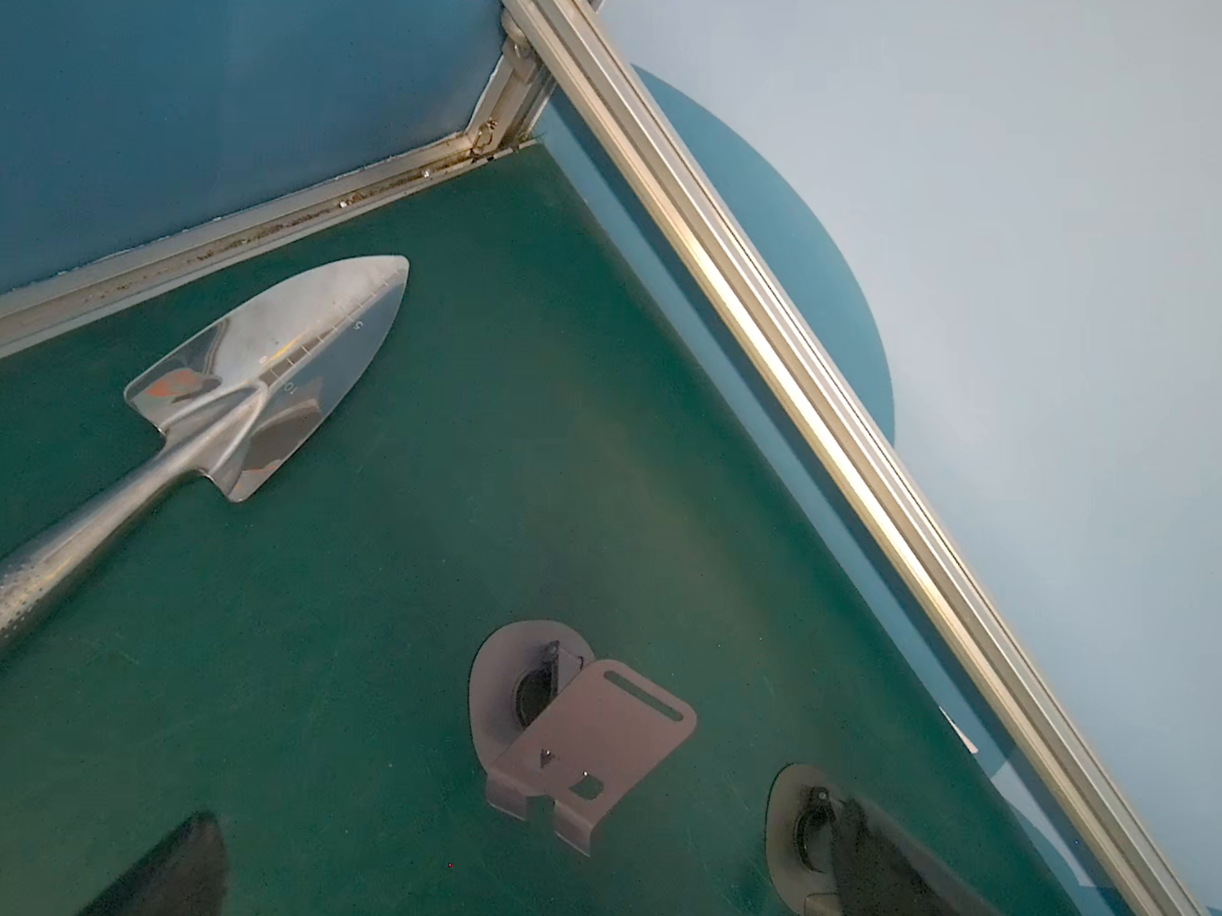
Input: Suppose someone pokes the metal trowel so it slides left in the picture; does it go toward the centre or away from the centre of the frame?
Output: away from the centre
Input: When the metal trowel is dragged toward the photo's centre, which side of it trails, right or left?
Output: left
